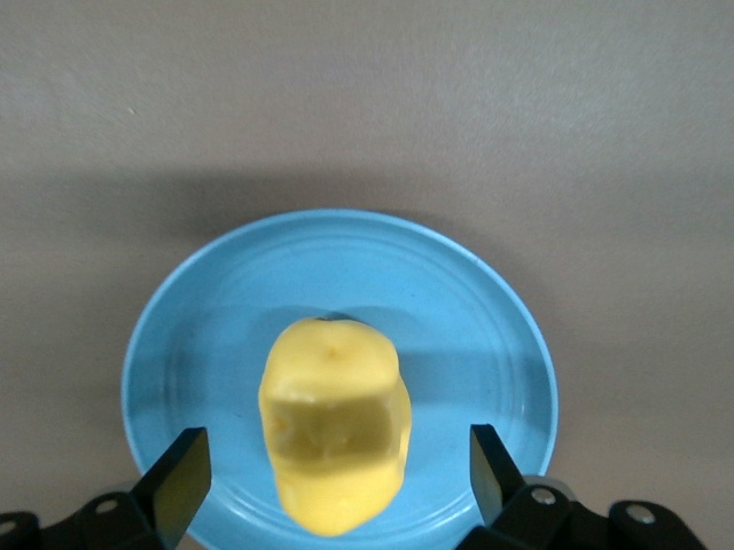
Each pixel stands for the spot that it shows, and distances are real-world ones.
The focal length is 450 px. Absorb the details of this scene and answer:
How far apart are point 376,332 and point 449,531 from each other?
0.391 ft

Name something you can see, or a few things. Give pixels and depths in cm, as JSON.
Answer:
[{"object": "blue plate", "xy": [458, 311], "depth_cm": 21.0}, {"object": "potato", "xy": [335, 423], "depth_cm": 17.9}]

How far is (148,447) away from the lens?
0.225 meters

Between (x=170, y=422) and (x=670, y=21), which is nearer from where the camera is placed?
(x=670, y=21)

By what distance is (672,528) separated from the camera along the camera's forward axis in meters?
0.092

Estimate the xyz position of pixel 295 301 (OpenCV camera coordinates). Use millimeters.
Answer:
(-36, 12, 214)

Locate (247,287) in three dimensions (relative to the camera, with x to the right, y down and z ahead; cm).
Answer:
(-5.9, 0.5, 21.3)

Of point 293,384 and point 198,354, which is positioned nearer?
point 293,384

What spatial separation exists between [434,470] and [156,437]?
0.476 ft

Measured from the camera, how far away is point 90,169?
210 mm

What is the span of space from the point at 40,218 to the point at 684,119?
304mm

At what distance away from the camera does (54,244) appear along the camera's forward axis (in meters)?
0.220

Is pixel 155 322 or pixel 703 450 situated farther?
pixel 703 450

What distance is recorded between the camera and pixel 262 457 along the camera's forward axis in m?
0.237

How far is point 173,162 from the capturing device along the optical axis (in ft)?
0.679

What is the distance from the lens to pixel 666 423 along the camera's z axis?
23.2cm

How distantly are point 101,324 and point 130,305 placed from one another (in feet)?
0.068

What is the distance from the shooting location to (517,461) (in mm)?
218
